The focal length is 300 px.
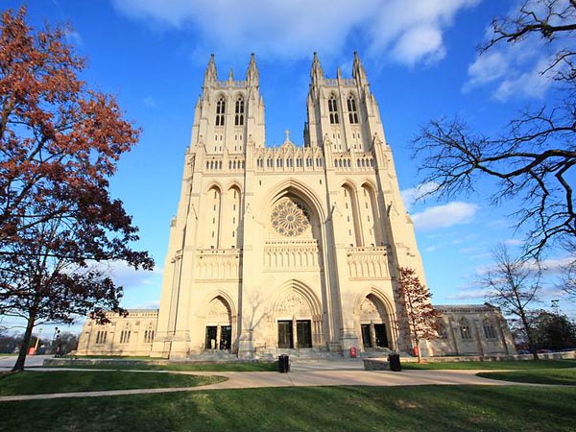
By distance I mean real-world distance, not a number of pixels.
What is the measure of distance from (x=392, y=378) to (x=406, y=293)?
1336 cm

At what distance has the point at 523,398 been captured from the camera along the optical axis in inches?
318

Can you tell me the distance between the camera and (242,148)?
39.4 m

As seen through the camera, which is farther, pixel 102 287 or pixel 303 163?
pixel 303 163

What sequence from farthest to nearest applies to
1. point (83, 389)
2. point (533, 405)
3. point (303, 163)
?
point (303, 163), point (83, 389), point (533, 405)

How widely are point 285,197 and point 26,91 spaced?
31.2 meters

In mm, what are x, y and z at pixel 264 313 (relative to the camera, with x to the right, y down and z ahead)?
(-2324, 9684, 29555)

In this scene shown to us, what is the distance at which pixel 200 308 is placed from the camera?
29.6 m

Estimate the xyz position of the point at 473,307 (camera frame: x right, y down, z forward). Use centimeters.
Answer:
(2156, 1061, 3440)

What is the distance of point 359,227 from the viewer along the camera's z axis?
3487 centimetres

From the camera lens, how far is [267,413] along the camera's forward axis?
24.1 ft

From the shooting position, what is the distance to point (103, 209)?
25.4ft

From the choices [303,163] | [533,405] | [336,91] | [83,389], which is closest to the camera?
[533,405]

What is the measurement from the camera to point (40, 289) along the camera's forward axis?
7130 millimetres

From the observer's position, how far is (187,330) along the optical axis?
2803 cm

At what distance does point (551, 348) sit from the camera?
4461 centimetres

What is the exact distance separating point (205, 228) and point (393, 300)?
21841 millimetres

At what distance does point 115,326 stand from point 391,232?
34.3 m

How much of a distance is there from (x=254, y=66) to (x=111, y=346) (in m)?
42.2

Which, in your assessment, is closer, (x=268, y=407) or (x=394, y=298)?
(x=268, y=407)

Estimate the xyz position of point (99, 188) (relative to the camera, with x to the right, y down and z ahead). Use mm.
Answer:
(-4918, -719, 7745)

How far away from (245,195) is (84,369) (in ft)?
73.6
